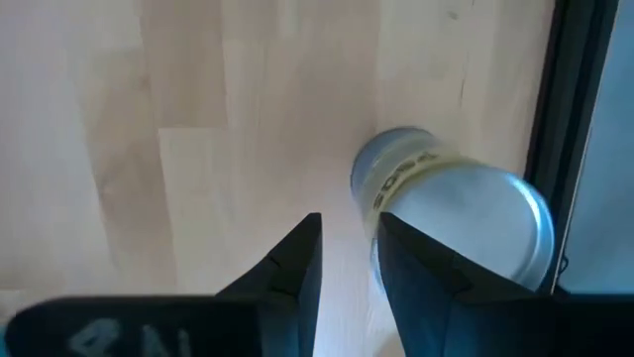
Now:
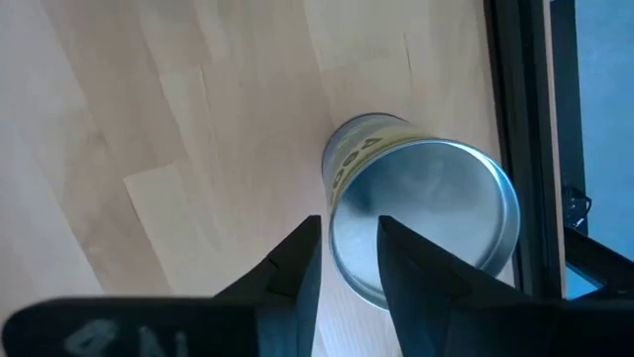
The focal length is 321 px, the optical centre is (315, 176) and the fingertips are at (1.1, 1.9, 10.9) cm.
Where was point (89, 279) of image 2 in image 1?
[97, 223]
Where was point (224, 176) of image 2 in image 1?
[255, 152]
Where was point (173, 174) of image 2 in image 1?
[208, 137]
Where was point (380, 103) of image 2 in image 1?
[422, 119]
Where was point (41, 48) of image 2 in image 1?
out of view
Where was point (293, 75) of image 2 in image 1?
[350, 73]
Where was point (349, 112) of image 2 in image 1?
[391, 121]
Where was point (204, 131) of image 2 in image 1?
[249, 104]
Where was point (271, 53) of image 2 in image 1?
[336, 46]
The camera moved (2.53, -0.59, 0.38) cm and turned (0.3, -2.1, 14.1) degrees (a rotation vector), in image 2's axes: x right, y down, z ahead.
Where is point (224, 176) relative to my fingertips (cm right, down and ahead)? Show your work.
Match in image 1: (255, 152)
Lens distortion: small
Without the rotation = (255, 152) rotated by (-0.3, 2.1, -14.1) degrees = (263, 168)
Disparity in x = 263 - 224 = 39 px
Pixels from centre = 263 - 315 = -52 px
Depth = (focal length × move right - pixels from centre × move ahead) / disparity = (321 × 2.53 - (-52) × 0.38) / 39 = (812.13 - (-19.76)) / 39 = 831.89 / 39 = 21.3 cm
Right of the camera = (x - centre x) × depth / focal length = (224 - 315) × 21.3 / 321 = -6.0 cm
Down from the camera = (y - centre y) × depth / focal length = (176 - 176) × 21.3 / 321 = 0.0 cm
From the fingertips = (right, down, depth) - fingertips = (-6.0, 0.0, 21.3) - (1.1, 1.9, 10.9) = (-7.1, -1.9, 10.4) cm
Between the fingers? no
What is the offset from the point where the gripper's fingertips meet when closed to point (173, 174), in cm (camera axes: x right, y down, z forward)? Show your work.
Match in image 1: (208, 137)
Lens distortion: small
Without the rotation = (208, 137) rotated by (-0.3, 2.1, -14.1) degrees = (215, 165)
Disparity in x = 215 - 173 = 42 px
Pixels from centre = 215 - 315 = -100 px
Depth = (focal length × move right - pixels from centre × move ahead) / disparity = (321 × 2.53 - (-100) × 0.38) / 42 = (812.13 - (-38)) / 42 = 850.13 / 42 = 20.2 cm
Right of the camera = (x - centre x) × depth / focal length = (173 - 315) × 20.2 / 321 = -8.9 cm
Down from the camera = (y - centre y) × depth / focal length = (174 - 176) × 20.2 / 321 = -0.1 cm
From the fingertips = (right, down, depth) - fingertips = (-8.9, -0.1, 20.2) - (1.1, 1.9, 10.9) = (-10.0, -2.0, 9.3) cm
Between the fingers? no
